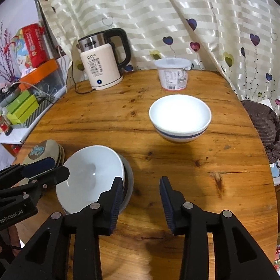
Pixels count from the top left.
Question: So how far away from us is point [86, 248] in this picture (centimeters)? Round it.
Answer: 4 cm

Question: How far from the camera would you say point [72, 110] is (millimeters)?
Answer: 437 mm

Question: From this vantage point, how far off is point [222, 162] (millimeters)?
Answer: 204 mm

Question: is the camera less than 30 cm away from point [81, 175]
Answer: yes

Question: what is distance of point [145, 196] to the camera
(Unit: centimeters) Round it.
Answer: 20 cm

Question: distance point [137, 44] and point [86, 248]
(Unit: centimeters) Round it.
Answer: 64 cm

